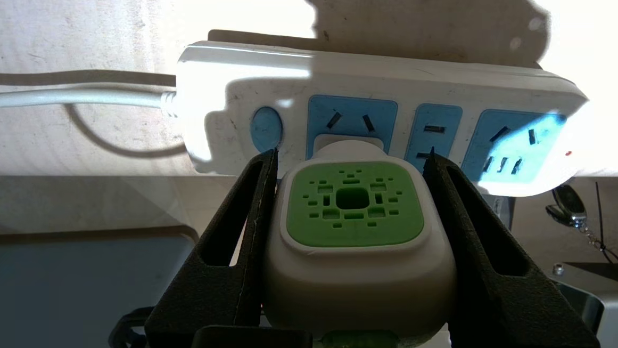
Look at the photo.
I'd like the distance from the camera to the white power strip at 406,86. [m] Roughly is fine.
Close to 0.13 m.
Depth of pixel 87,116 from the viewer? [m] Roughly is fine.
0.20 m, roughly.
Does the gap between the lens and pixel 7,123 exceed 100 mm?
yep
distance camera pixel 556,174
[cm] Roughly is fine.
15 cm or so.
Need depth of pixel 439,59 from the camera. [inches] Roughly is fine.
The camera is 7 in from pixel 439,59.
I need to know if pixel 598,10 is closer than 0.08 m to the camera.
nope
